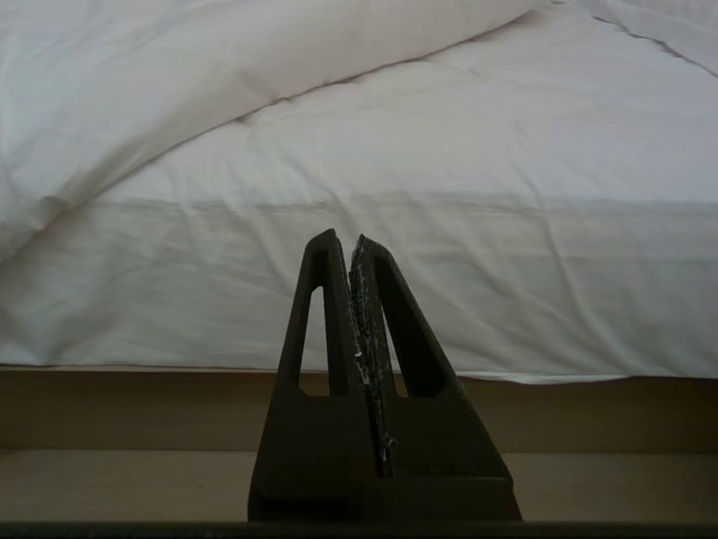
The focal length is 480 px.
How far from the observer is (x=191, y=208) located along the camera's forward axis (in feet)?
1.534

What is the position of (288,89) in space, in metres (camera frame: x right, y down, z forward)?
(-0.088, -0.220, 0.586)

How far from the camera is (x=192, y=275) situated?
0.498 m

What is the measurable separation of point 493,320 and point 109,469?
68.0 centimetres

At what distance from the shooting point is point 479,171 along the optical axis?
49.1 centimetres

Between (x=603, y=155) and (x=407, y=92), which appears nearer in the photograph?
(x=603, y=155)

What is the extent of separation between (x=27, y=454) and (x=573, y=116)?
0.985 metres

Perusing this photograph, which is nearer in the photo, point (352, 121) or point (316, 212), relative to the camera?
point (316, 212)

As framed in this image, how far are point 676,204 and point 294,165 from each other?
1.205 feet

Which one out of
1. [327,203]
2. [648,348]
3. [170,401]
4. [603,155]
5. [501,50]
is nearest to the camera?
[327,203]

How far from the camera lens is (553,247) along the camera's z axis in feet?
1.619

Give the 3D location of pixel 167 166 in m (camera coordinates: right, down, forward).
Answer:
(-0.197, -0.105, 0.477)

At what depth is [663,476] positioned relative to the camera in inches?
33.73

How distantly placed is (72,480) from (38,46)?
0.667 metres

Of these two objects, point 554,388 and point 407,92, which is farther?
point 554,388

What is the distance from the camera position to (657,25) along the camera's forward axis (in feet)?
2.805

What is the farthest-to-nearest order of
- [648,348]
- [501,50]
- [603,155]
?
[501,50] > [648,348] > [603,155]

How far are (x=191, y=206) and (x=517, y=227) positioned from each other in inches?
12.68

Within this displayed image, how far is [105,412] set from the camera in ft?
2.426

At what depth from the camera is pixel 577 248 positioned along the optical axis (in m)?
0.494

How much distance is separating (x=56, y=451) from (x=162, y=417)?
23.0 centimetres

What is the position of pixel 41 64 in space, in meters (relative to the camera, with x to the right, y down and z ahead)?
(-0.321, -0.208, 0.458)

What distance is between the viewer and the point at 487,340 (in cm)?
55.2
